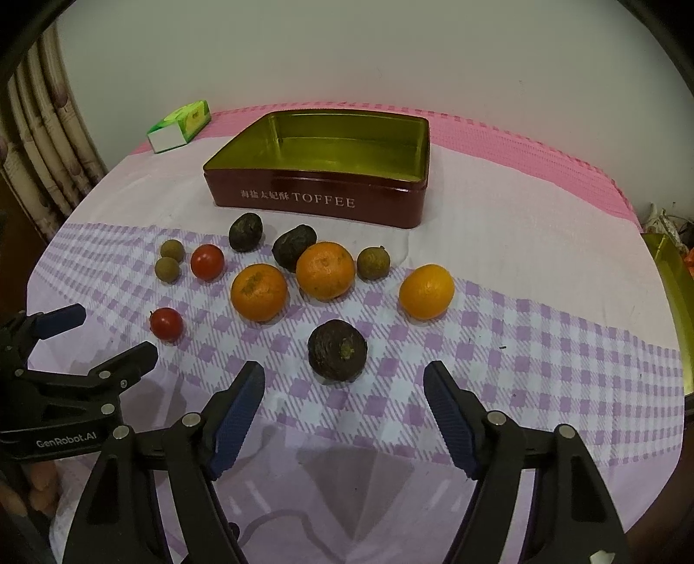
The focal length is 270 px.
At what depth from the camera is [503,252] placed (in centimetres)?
22.0

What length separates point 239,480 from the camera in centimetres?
13.0

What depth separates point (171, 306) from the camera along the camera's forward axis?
0.658 ft

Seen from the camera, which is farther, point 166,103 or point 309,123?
point 166,103

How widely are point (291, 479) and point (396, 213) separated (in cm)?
22.2

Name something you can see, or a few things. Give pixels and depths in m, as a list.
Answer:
- empty toffee tin [321,204]: 0.238 m
- dark fruit [337,356]: 0.148 m

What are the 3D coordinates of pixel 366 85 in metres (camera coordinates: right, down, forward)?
(0.041, -0.411, 0.404)

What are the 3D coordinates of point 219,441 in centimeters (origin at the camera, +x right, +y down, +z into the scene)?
(-3.8, 4.3, 6.5)

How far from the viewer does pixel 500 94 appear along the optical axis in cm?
33.0

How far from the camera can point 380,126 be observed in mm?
311

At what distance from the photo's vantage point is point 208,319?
19.2cm

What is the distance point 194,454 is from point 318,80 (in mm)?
600

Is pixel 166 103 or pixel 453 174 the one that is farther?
pixel 166 103

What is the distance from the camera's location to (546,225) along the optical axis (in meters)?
0.243

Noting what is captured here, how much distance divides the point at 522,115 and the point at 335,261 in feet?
1.651

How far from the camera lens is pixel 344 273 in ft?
0.593

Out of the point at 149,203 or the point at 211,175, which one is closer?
the point at 211,175

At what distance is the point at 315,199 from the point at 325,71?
39.2 cm
